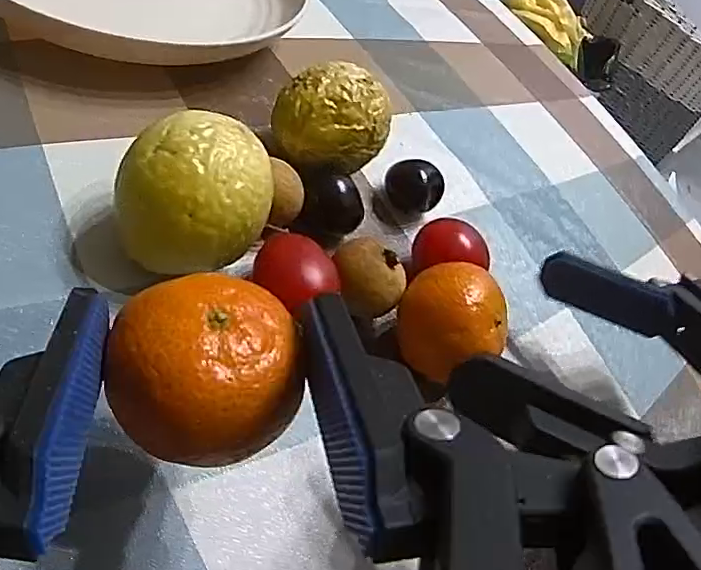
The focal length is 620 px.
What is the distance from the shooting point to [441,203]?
0.279 m

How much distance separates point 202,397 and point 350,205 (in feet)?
0.414

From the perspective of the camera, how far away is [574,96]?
1.438ft

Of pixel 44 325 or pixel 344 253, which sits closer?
pixel 44 325

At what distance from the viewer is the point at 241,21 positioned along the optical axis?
0.955 ft

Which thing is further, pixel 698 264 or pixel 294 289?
pixel 698 264

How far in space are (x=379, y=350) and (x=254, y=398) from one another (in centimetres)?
10.0

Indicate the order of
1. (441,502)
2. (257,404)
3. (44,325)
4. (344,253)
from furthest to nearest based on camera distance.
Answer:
1. (344,253)
2. (44,325)
3. (257,404)
4. (441,502)

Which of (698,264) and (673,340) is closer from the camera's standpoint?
(673,340)

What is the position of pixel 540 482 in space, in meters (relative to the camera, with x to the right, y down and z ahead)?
(0.029, 0.030, 0.085)

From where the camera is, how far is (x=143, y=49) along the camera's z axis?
8.39 inches

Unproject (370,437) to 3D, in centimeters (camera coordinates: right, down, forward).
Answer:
(0.4, 2.3, 8.9)

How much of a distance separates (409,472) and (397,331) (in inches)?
4.61

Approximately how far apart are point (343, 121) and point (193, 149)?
7.3cm

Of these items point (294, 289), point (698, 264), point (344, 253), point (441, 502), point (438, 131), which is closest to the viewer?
point (441, 502)

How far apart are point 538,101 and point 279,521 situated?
33.6cm

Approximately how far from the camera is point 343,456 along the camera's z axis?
0.314 feet

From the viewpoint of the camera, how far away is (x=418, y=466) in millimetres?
87

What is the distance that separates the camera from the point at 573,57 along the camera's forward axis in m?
0.931

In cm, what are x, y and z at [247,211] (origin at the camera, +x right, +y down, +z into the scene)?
(-2.9, -2.1, 17.3)

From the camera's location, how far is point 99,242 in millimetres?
185

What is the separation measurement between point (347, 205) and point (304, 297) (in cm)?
5.3

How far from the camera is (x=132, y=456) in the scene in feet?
0.504
